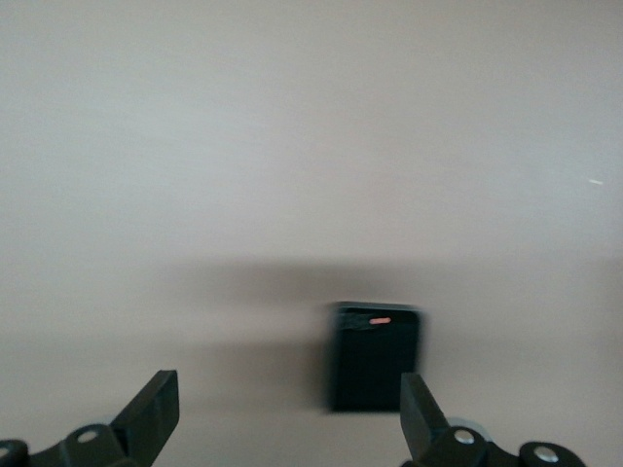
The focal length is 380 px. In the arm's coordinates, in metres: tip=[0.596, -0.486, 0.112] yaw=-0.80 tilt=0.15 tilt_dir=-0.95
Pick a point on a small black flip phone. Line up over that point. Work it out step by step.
Small black flip phone: pixel (375, 356)
Spot straight below the gripper: (276, 303)
Gap right in the image ≈ 0.068 m
Gap up in the image ≈ -0.035 m
Image right, in the arm's axes = (cos(yaw), sin(yaw)) = (cos(-0.80), sin(-0.80)) = (0.697, -0.717)
Image up, in the arm's axes = (-sin(yaw), cos(yaw)) = (0.717, 0.697)
Move = gap right · image right + gap up · image up = 0.068 · (0.697, -0.717) + (-0.035) · (0.717, 0.697) = (0.022, -0.073) m
New position = tip + move = (0.596, -0.486) + (0.022, -0.073) = (0.618, -0.559) m
Length of the move = √(0.022² + (-0.073)²) = 0.076 m
Already lined up (within 0.02 m)? 0.076 ≥ 0.02, so no
